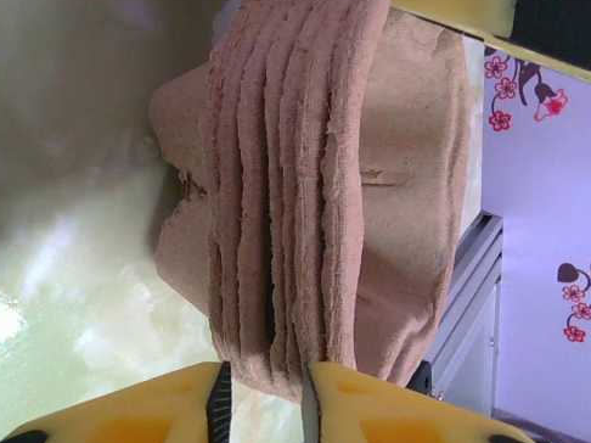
- depth of point [522, 345]: 57.3 centimeters.
- camera depth of point [406, 198]: 16.2 centimeters.
- point [150, 57] depth value: 13.7 centimeters.
- farther from viewpoint point [394, 173] vs point [238, 239]: Point [394, 173].
- est. distance point [31, 245] to point [150, 57]: 6.3 centimeters.
- depth to point [38, 244]: 11.8 centimeters.
